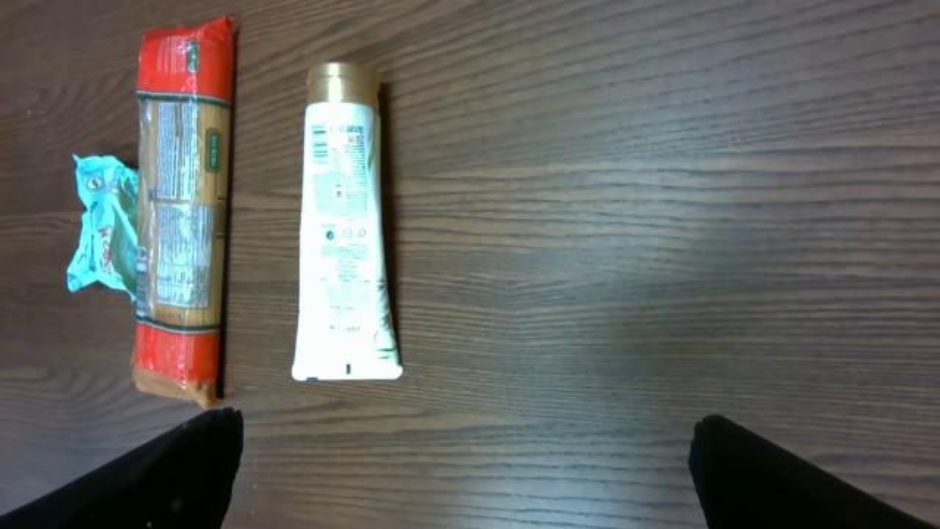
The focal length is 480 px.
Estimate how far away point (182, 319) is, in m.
0.376
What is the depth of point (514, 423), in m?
0.315
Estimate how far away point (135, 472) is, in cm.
6.7
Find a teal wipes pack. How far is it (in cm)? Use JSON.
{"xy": [106, 254], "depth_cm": 40.5}
